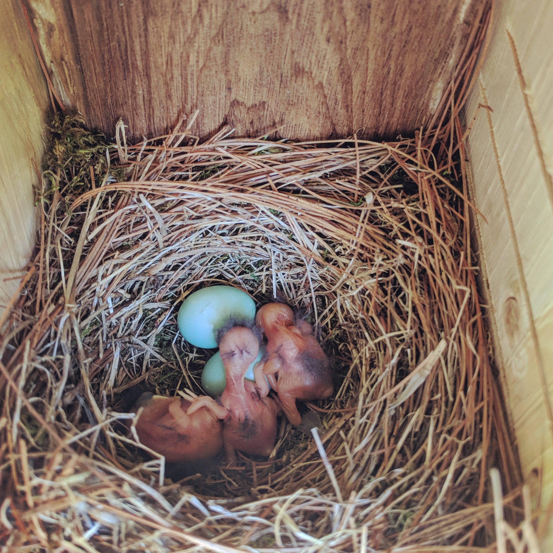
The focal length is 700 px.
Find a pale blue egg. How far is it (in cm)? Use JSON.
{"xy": [213, 313], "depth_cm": 17.8}
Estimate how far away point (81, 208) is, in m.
0.17
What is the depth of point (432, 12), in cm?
14.9
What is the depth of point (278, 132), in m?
0.17
